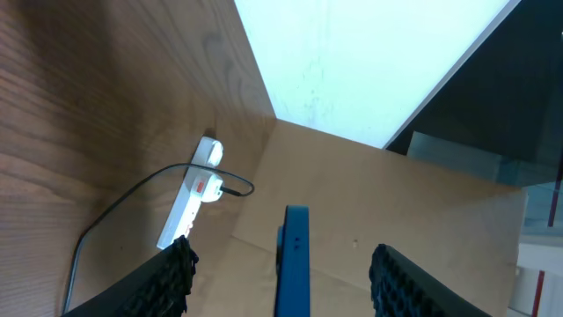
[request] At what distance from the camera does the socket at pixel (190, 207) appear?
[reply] The camera is 49.9 cm from the socket at pixel (190, 207).
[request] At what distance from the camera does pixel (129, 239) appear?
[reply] The camera is 40.1 cm from pixel (129, 239).
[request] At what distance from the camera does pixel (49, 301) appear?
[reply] The camera is 30.1 cm from pixel (49, 301).
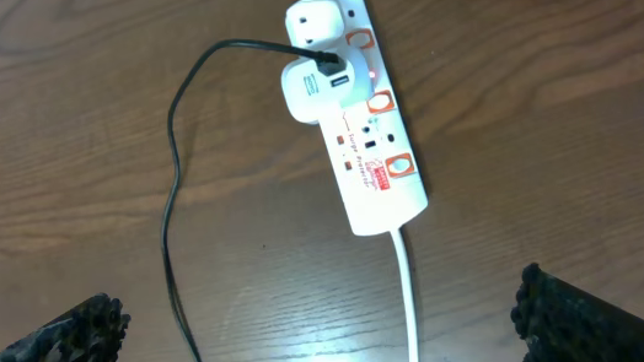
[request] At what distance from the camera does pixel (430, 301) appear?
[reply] The camera is 34.7 cm from pixel (430, 301).
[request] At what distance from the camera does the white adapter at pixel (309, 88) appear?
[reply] The camera is 30.2 cm from the white adapter at pixel (309, 88).
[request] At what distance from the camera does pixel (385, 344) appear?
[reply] The camera is 35.5 cm from pixel (385, 344).
